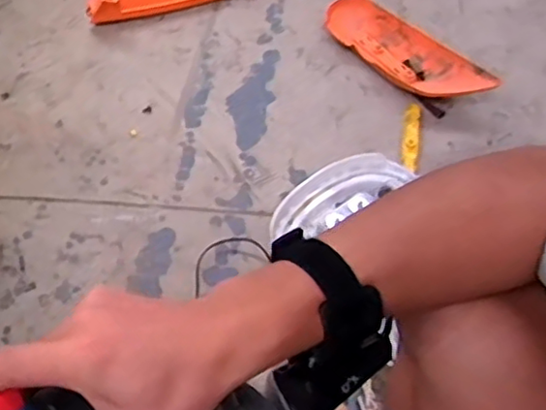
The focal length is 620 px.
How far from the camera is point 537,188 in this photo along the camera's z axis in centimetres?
37.3

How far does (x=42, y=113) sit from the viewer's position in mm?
1032

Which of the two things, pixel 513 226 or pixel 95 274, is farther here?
pixel 95 274

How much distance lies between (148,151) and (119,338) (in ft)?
2.436

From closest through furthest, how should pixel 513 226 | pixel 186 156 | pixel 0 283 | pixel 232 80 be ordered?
pixel 513 226, pixel 0 283, pixel 186 156, pixel 232 80

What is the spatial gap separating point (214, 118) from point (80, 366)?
81.5cm

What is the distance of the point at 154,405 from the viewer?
31.1cm

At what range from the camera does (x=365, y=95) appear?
1162 millimetres

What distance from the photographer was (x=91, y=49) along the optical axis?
1.143m

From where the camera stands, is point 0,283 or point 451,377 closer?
point 451,377

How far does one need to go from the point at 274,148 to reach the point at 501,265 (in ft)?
2.334

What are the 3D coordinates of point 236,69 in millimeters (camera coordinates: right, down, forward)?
(-71, -255, 1161)

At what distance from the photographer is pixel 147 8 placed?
1210 mm

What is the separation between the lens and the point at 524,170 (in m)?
0.377

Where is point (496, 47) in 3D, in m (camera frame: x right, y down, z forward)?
(0.422, -0.310, 1.289)

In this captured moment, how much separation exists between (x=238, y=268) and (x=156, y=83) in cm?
40.8

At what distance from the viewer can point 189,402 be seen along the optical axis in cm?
32.1

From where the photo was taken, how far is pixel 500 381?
0.391 meters

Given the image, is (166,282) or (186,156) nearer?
(166,282)

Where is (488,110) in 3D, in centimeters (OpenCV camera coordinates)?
(36.8, -17.1, 117.6)

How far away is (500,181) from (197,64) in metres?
0.862

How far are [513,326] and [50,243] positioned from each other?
69.4 centimetres

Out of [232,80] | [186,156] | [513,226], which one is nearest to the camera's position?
[513,226]
